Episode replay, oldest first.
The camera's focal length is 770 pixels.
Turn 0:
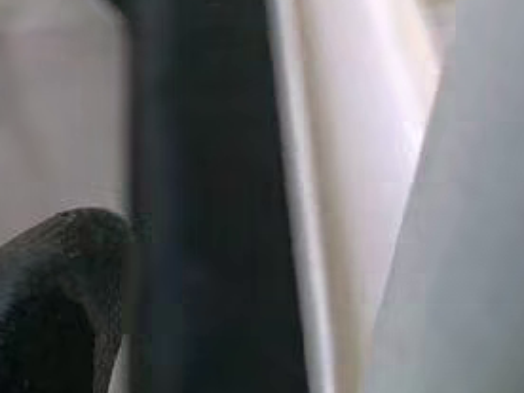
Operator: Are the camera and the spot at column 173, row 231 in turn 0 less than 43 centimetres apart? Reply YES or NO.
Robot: YES.
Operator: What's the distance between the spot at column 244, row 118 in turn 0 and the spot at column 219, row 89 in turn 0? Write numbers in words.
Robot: Two centimetres.
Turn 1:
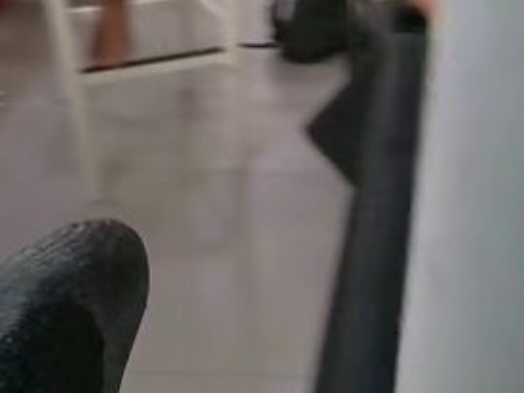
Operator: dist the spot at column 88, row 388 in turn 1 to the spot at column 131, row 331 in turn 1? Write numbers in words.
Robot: One centimetre.
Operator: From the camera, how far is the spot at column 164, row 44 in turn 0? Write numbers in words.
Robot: Thirty centimetres.
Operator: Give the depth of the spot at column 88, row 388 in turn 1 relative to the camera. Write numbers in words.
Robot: Eight centimetres.
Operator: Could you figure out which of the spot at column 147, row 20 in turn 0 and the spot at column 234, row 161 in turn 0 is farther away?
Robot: The spot at column 147, row 20 in turn 0.
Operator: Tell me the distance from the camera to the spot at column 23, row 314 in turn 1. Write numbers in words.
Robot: Seven centimetres.
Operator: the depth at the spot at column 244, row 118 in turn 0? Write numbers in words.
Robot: Twenty-seven centimetres.
